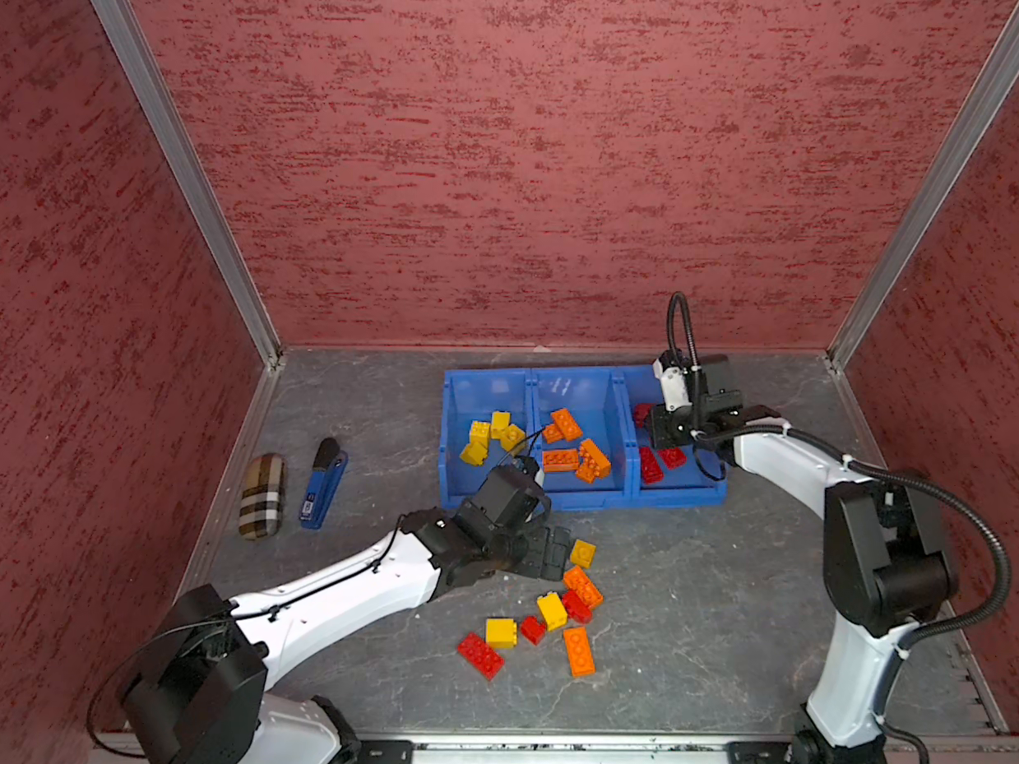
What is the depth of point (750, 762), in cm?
76.0
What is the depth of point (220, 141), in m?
0.932
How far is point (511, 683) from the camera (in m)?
0.832
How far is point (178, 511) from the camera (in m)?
0.969
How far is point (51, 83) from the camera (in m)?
0.701
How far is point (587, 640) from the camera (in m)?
0.863
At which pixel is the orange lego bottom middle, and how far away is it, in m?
(578, 645), 0.857 m
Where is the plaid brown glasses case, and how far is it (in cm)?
(264, 479), 100.1 cm
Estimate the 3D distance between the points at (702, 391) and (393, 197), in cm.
60.1
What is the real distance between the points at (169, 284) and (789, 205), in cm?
102.0
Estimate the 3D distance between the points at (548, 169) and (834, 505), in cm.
67.6
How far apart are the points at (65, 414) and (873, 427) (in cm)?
133.1
